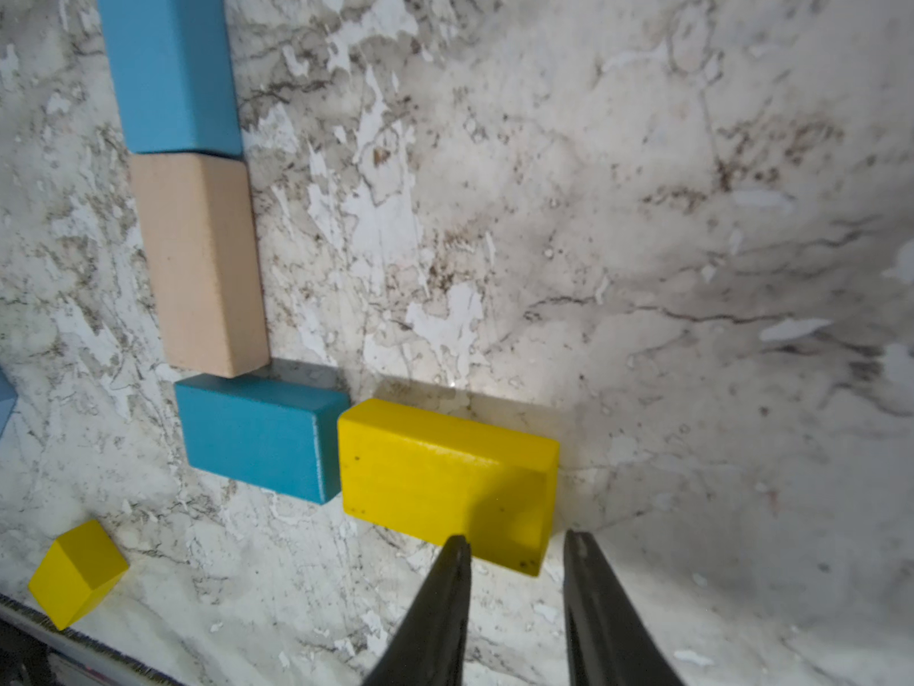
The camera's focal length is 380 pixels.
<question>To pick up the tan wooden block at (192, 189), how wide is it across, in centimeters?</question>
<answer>3.2 cm.</answer>
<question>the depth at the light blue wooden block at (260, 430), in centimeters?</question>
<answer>11.7 cm.</answer>
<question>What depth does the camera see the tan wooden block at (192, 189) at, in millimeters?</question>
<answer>105 mm.</answer>
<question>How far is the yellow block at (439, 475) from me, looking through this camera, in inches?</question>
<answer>3.7 in.</answer>
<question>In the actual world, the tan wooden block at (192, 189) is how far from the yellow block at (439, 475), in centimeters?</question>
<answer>9.9 cm.</answer>
